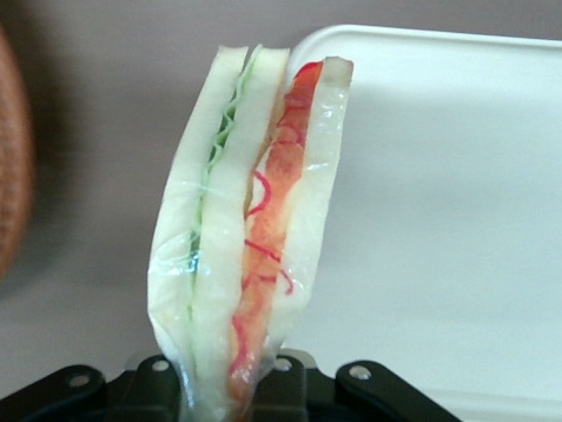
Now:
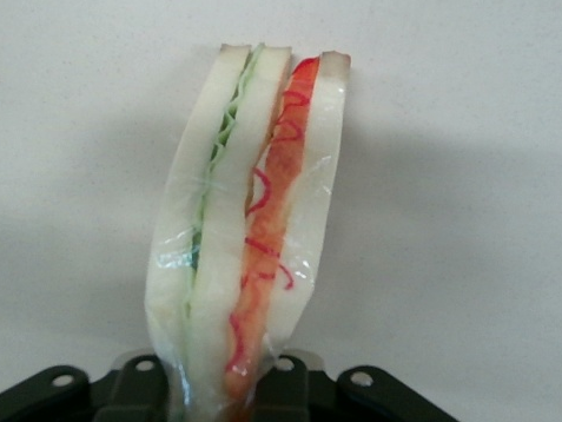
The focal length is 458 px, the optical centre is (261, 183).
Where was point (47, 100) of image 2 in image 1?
[407, 183]
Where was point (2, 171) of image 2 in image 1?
[370, 230]
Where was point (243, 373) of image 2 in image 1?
moved
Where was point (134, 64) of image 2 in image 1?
[471, 155]
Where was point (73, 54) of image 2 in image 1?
[429, 152]
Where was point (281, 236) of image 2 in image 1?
moved
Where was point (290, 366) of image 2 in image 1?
on the gripper
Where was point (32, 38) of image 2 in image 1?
[402, 144]
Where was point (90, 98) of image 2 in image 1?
[437, 179]
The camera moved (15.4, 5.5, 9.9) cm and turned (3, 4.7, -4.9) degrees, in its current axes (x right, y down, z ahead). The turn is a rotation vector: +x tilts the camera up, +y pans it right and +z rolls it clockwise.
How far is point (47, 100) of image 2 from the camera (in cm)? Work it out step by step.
In image 1: (407, 183)
Lens distortion: small
Without the rotation = (407, 183) rotated by (-3, -4.7, 4.9) degrees = (365, 217)
Parallax in x = 365 - 47 = 318 px
Pixels from centre = 365 - 261 = 104 px
Depth = (focal length * move right - pixels from centre * move ahead) / parallax = (458 * 15.4 - 104 * 9.9) / 318 = (7053.2 - 1029.6) / 318 = 6023.6 / 318 = 18.9 cm
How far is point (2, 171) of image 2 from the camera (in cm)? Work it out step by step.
In image 1: (370, 230)
Lens distortion: small
Without the rotation = (370, 230) rotated by (-3, -4.7, 4.9) degrees = (326, 261)
Parallax in x = 326 - 2 = 324 px
Pixels from centre = 326 - 261 = 65 px
Depth = (focal length * move right - pixels from centre * move ahead) / parallax = (458 * 15.4 - 65 * 9.9) / 324 = (7053.2 - 643.5) / 324 = 6409.7 / 324 = 19.8 cm
